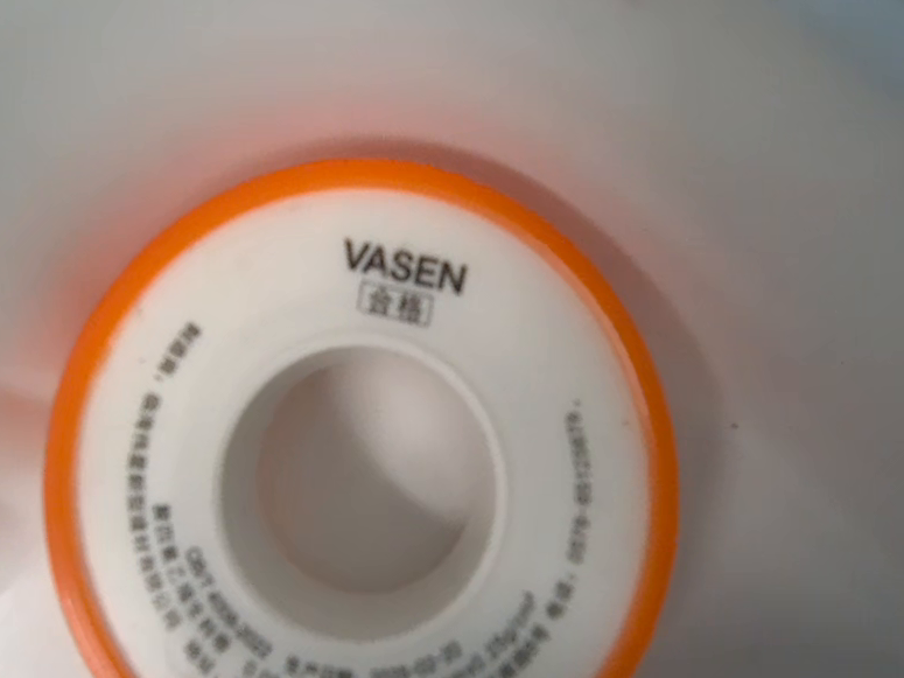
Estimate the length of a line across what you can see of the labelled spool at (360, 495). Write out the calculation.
Real size: about 7.8 cm
Edge pixels: (44, 495), (675, 495)
Size in the image = 675 - 44 = 631 px
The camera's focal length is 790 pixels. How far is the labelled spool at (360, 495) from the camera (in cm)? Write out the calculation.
Distance = focal length * real size / size in the image = 790 * 7.8 / 631 = 9.8 cm
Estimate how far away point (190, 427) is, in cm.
9.6
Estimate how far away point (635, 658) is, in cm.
9.8
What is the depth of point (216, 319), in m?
0.097
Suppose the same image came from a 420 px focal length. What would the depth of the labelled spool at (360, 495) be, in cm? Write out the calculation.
Distance = focal length * real size / size in the image = 420 * 7.8 / 631 = 5.2 cm
